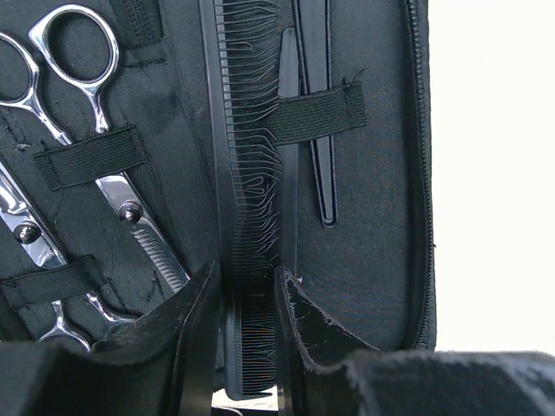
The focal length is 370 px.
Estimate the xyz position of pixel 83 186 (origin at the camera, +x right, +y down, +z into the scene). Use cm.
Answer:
(-7.6, -0.8, 14.4)

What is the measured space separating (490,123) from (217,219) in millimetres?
126

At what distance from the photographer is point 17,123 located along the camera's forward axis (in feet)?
0.438

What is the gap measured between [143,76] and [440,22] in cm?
11.7

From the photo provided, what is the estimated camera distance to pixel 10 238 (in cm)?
14.9

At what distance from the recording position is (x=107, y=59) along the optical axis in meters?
0.131

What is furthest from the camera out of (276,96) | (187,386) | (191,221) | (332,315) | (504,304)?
(504,304)

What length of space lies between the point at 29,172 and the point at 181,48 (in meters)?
0.076

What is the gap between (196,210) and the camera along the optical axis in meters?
0.155

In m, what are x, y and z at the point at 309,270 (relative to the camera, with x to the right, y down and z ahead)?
(0.014, 0.028, 0.167)

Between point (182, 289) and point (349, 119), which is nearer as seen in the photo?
point (182, 289)

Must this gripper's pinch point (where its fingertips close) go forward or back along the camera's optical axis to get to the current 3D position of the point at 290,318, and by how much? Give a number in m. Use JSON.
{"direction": "back", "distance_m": 0.058}

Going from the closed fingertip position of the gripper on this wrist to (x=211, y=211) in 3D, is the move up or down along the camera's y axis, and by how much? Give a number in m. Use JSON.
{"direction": "up", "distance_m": 0.024}

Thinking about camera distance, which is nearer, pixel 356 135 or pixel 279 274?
pixel 279 274

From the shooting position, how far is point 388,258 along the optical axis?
0.568 ft

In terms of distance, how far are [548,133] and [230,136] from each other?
14.4cm

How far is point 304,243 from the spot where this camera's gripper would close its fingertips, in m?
0.029

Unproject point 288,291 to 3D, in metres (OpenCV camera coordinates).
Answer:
(0.003, 0.025, 0.110)

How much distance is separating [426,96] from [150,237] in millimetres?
129

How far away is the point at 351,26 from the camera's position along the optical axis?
0.138 meters

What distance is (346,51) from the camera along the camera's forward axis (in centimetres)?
13.9

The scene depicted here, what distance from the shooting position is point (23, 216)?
144 mm

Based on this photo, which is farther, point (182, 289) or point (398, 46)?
point (398, 46)

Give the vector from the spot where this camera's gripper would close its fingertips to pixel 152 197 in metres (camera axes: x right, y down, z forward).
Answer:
(-0.039, -0.030, 0.003)

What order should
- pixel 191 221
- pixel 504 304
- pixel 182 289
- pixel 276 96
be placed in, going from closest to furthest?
pixel 182 289 → pixel 276 96 → pixel 191 221 → pixel 504 304

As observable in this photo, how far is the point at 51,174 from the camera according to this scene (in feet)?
0.461
